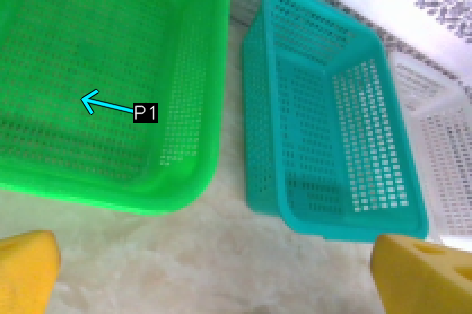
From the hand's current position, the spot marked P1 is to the left.
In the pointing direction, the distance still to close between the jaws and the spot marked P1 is 10 in.
